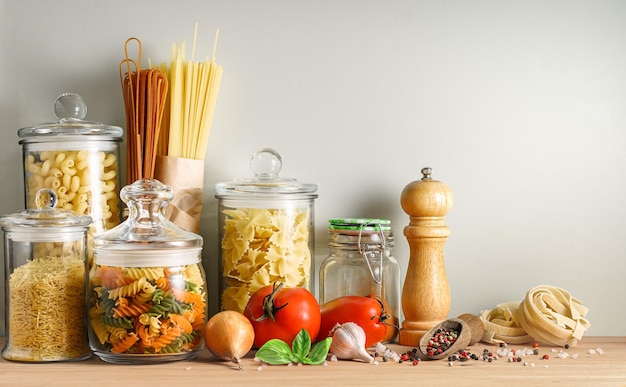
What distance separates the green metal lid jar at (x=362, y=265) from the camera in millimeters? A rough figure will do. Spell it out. one thousand ninety-five millimetres
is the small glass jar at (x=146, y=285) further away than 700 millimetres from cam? yep
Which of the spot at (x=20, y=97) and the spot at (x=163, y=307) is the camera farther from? the spot at (x=20, y=97)
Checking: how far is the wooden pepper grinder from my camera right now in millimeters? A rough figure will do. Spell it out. one thousand seventy-eight millimetres
